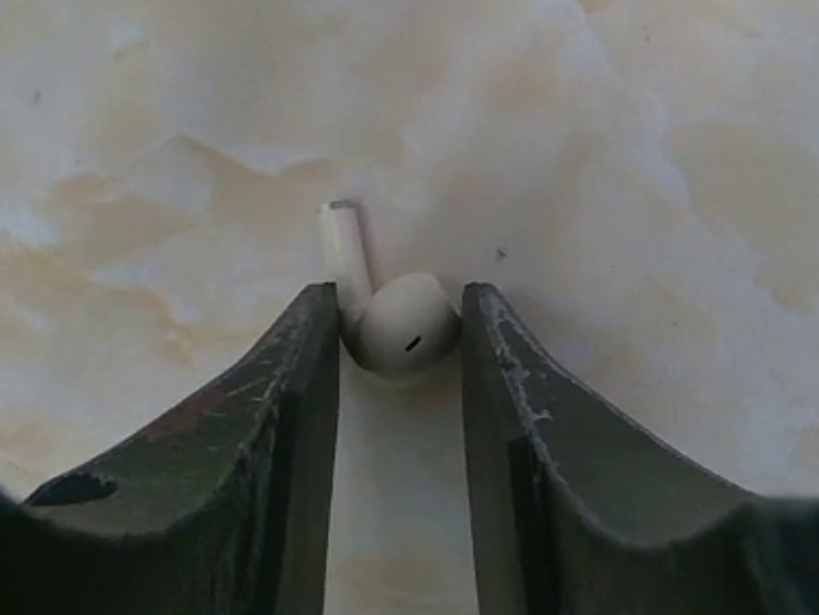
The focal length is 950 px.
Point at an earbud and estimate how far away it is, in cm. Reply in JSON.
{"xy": [397, 316], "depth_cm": 14.9}
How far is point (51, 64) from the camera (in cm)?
16.7
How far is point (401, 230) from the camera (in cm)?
15.6
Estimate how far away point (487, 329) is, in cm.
12.1
